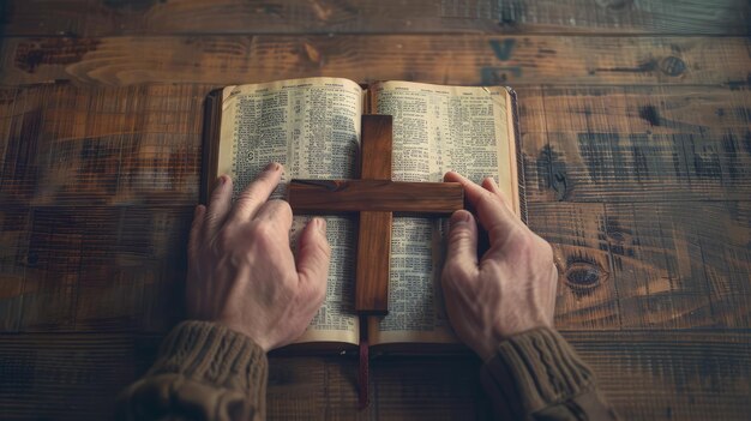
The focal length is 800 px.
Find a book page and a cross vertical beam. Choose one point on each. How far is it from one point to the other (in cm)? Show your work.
Book page: at (304, 152), depth ≈ 74.4 cm
Cross vertical beam: at (374, 209), depth ≈ 71.4 cm
Gap in the image plane ≈ 8.5 cm
Depth gap = 74.4 - 71.4 = 3.0 cm
Total distance = sqrt(gap in the image plane^2 + depth gap^2) = sqrt(8.5^2 + 3.0^2) = 9.0 cm
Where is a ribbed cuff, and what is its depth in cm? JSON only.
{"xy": [212, 356], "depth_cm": 61.2}
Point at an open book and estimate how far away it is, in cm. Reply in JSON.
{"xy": [334, 150], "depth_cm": 74.5}
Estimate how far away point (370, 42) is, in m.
0.82
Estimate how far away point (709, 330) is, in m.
0.72
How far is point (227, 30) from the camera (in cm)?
82.6
